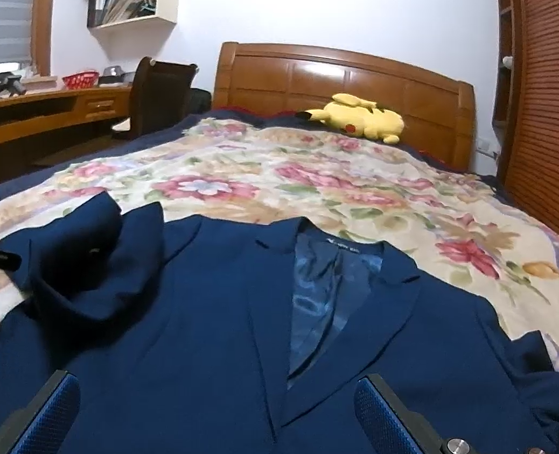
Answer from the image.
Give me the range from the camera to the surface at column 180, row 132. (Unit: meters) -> About 1.37 meters.
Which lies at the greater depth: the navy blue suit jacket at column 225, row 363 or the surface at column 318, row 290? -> The surface at column 318, row 290.
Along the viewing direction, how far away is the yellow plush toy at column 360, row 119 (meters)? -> About 1.50 meters.
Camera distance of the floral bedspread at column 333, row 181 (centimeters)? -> About 91 centimeters.
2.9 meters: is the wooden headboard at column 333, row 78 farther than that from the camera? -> No.
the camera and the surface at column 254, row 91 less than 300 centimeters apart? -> Yes.
